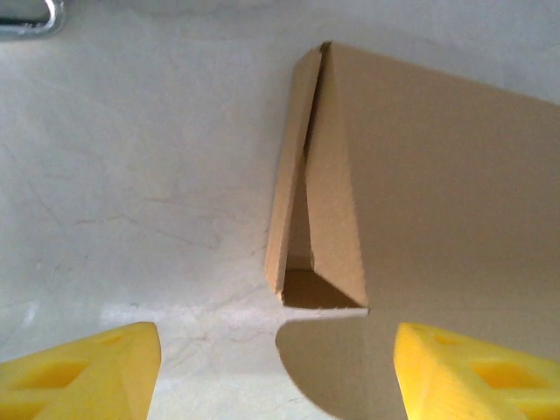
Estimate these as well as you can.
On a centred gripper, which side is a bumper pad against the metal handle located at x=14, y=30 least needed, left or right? right
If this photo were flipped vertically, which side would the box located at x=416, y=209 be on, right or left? right
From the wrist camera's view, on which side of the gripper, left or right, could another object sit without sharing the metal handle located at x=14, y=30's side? right
